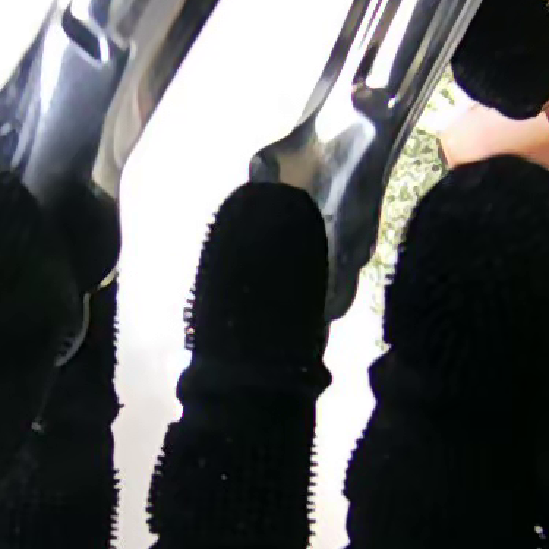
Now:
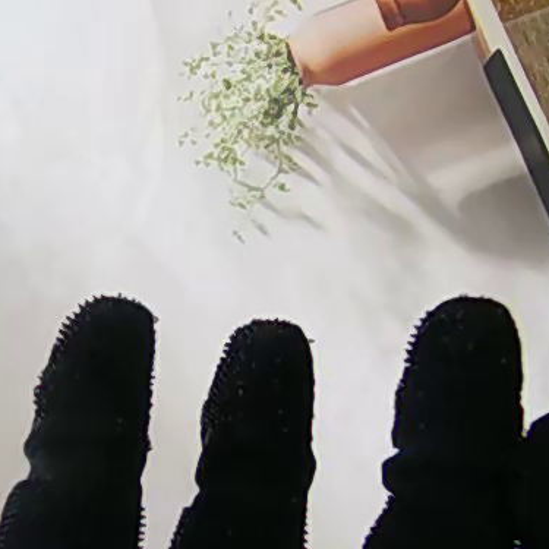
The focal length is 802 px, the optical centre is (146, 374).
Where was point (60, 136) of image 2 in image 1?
[183, 226]
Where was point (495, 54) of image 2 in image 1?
out of view
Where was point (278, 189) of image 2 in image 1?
hidden
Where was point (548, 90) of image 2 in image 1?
out of view
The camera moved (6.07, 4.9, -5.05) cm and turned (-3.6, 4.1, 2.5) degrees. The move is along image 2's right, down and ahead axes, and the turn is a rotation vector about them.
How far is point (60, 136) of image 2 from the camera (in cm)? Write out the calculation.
Same point in image 1: (183, 226)
Lens distortion: small
Without the rotation = (183, 226) rotated by (3.6, -4.1, -2.5) degrees = (118, 173)
Shift in x = 118 - 60 = 58 px
Pixels from centre = 118 - 146 = -28 px
Depth = (focal length * move right - pixels from centre * move ahead) / shift = (802 * 6.07 - (-28) * (-5.05)) / 58 = (4868.14 - 141.4) / 58 = 4726.74 / 58 = 81.5 cm
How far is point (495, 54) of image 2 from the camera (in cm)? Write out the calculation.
Same point in image 1: out of view, so can't triangulate
Estimated depth ~ 65.3 cm
